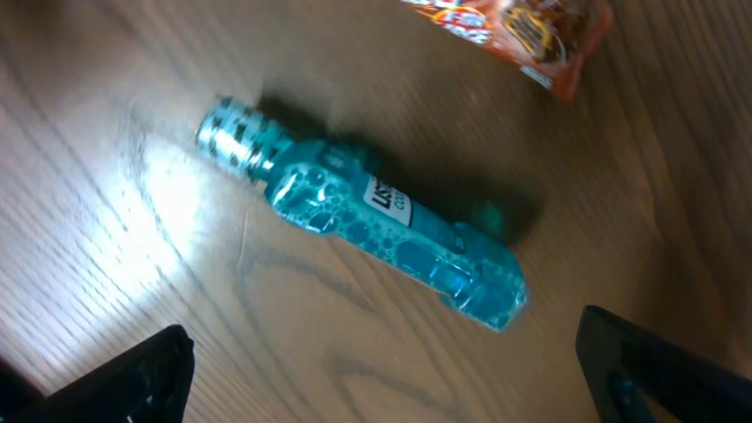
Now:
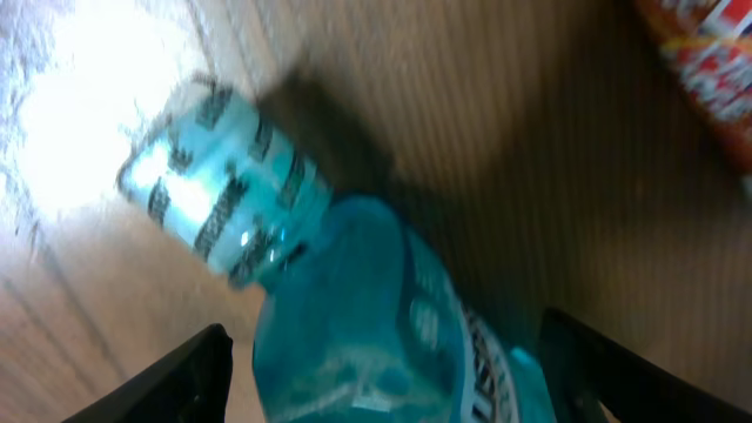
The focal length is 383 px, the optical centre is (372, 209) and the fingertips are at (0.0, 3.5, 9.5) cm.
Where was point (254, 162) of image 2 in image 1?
[245, 118]
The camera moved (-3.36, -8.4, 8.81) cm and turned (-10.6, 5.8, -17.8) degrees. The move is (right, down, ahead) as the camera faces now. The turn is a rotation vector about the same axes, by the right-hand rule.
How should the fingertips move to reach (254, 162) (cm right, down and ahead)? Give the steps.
Match in image 1: (245, 118)
Lens distortion: small
Without the rotation = (245, 118) rotated by (10.6, -5.8, 17.8) degrees = (239, -11)
Disparity in y = -11 - 162 = -173 px
Pixels from centre = -11 - 209 = -220 px
Depth = (focal length × move down - pixels from centre × move ahead) / disparity = (383 × (-8.4) - (-220) × 8.81) / (-173) = (-3217.2 - (-1938.2)) / (-173) = -1279 / (-173) = 7.4 cm
Right of the camera = (x - centre x) × depth / focal length = (254 - 372) × 7.4 / 383 = -2.3 cm
Down from the camera = (y - centre y) × depth / focal length = (162 - 209) × 7.4 / 383 = -0.9 cm
From the fingertips = (right, down, depth) - fingertips = (-2.3, -0.9, 7.4) - (0.0, 3.5, 9.5) = (-2.3, -4.4, -2.1) cm
Between the fingers? no
